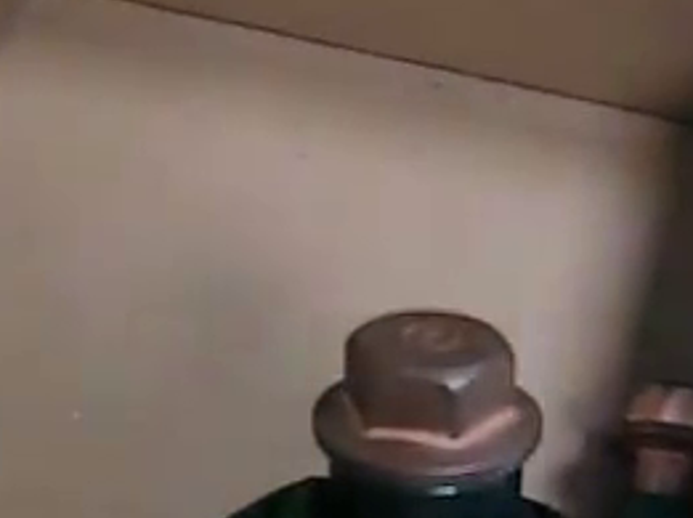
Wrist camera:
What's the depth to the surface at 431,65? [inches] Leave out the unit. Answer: 8.7
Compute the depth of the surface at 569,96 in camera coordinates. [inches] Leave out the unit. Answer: 8.4
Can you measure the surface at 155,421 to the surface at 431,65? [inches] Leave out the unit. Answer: 3.2
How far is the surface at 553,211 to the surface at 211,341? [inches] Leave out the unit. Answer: 2.5
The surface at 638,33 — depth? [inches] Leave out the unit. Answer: 7.6
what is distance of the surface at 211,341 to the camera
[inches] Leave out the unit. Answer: 8.0
